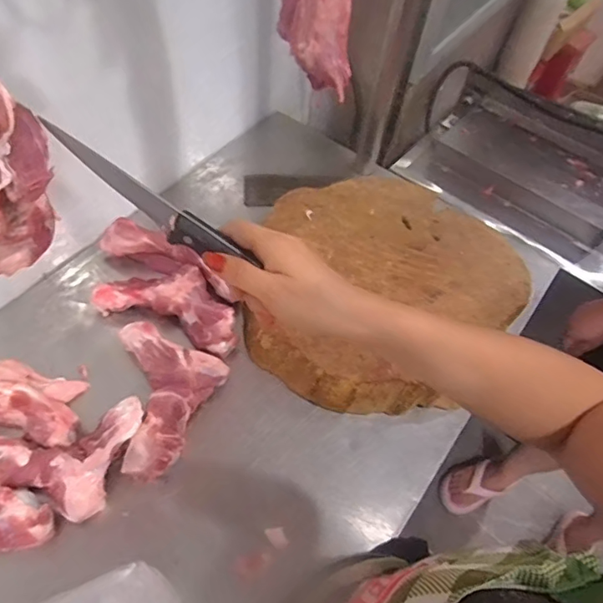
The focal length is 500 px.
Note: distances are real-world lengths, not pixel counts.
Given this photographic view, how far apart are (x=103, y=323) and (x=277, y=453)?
412mm

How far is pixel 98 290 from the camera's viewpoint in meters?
0.93

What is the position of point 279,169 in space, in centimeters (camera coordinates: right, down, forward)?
(-6.0, -35.5, 136.7)

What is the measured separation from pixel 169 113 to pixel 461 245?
649mm

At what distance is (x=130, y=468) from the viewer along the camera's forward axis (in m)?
0.74

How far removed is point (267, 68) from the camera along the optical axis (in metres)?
1.24

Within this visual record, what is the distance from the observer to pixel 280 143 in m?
1.35

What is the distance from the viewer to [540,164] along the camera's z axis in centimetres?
127.3

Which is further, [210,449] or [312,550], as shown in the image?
[210,449]

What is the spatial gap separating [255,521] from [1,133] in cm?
61.6

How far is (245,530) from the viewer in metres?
0.75

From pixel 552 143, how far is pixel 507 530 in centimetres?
106.0

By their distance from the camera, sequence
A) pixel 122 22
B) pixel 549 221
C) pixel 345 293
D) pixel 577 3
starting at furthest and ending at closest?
pixel 577 3 → pixel 549 221 → pixel 122 22 → pixel 345 293

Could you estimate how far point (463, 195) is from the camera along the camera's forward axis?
1295mm

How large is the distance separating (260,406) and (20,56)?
655mm

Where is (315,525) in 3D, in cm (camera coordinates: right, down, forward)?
(2.1, 34.7, 77.0)

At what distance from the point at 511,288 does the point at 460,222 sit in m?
0.18

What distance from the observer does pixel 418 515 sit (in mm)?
1436

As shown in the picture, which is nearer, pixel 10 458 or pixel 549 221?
pixel 10 458

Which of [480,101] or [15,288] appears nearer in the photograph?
[15,288]

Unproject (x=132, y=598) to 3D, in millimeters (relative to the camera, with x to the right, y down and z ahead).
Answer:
(-165, 290, 479)

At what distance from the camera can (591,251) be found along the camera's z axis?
117.3cm

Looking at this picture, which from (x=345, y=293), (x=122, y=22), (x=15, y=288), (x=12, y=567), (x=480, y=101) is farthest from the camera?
(x=480, y=101)
